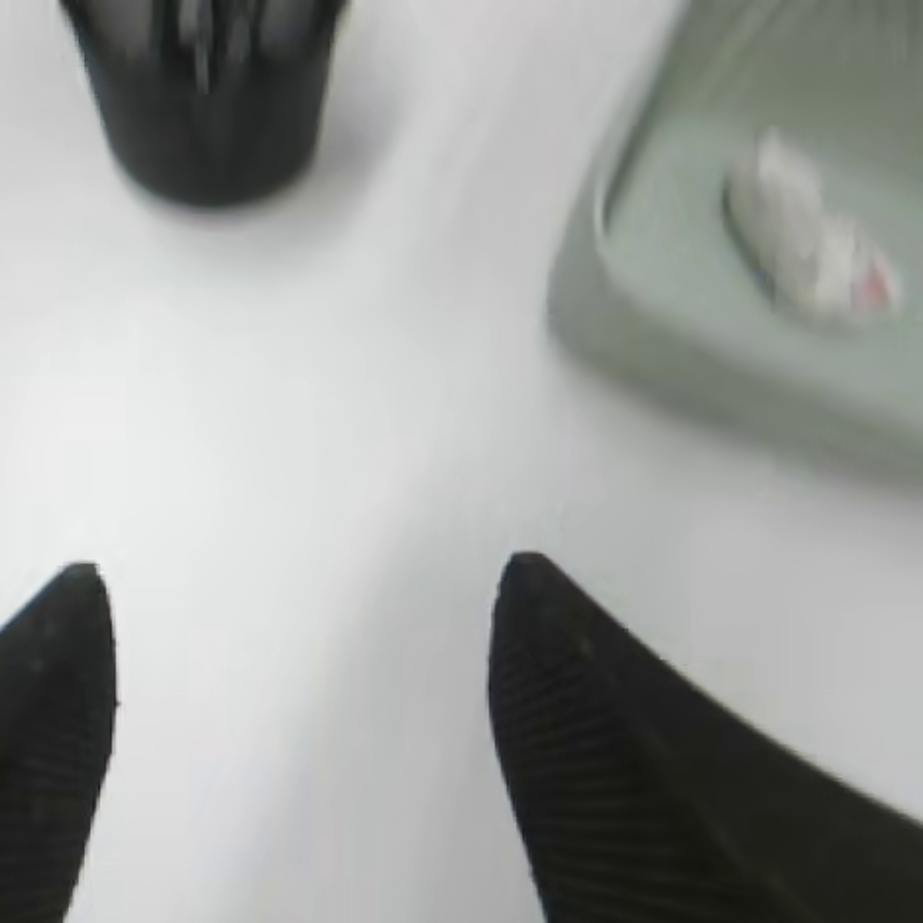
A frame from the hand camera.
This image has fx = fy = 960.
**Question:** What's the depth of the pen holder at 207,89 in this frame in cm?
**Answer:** 27

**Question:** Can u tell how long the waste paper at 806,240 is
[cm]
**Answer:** 7

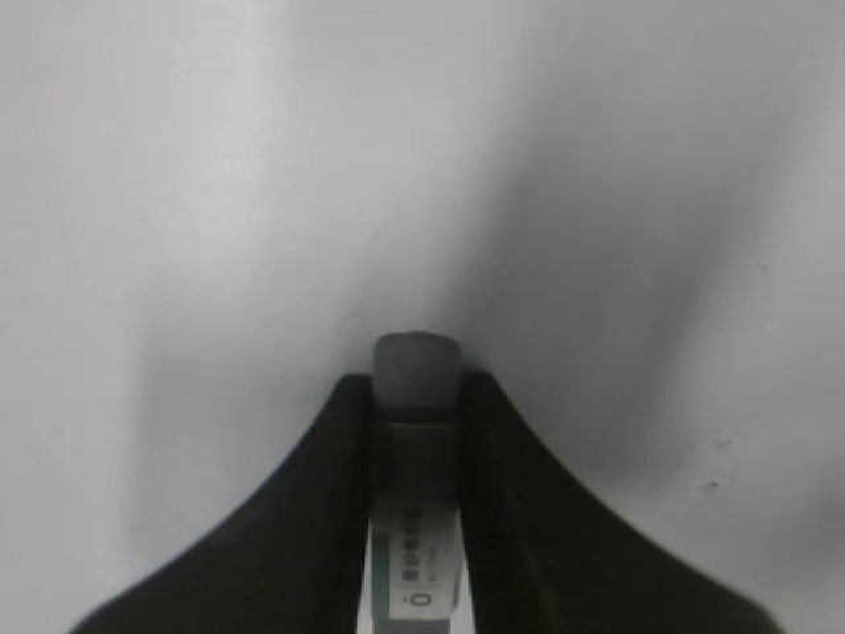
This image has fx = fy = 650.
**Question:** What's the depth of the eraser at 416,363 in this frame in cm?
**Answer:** 11

